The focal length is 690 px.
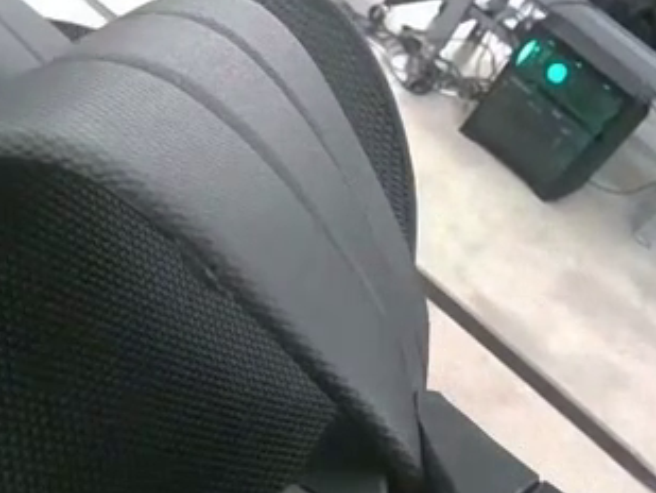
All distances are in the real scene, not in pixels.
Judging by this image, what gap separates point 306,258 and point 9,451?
58 mm

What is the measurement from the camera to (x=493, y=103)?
2605 millimetres

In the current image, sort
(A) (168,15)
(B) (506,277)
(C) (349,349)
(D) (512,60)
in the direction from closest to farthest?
(C) (349,349) → (A) (168,15) → (B) (506,277) → (D) (512,60)

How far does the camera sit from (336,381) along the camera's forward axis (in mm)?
82

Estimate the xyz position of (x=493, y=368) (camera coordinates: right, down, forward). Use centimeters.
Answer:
(44.5, 32.9, 183.0)

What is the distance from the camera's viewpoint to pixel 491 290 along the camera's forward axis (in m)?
2.07

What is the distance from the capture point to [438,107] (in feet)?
8.97

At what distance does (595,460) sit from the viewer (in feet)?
5.73

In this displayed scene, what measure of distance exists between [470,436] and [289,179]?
1.64 inches

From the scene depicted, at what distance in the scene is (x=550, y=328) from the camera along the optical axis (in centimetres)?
207.0

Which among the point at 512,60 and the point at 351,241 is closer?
the point at 351,241

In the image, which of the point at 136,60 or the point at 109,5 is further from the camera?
the point at 109,5

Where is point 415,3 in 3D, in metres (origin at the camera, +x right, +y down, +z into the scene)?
(0.379, -1.051, 3.082)

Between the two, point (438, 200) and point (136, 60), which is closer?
point (136, 60)

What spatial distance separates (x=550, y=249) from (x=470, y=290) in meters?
0.51

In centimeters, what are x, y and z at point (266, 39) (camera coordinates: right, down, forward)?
(-1.0, -3.3, 11.5)

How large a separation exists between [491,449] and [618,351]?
2.27 m

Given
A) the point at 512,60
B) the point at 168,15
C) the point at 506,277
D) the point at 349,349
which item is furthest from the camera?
the point at 512,60

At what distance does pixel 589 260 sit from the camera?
2445mm

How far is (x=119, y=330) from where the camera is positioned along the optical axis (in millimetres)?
113

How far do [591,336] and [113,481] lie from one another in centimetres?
220.8

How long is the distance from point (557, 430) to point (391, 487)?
183.8cm

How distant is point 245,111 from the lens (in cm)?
9.6
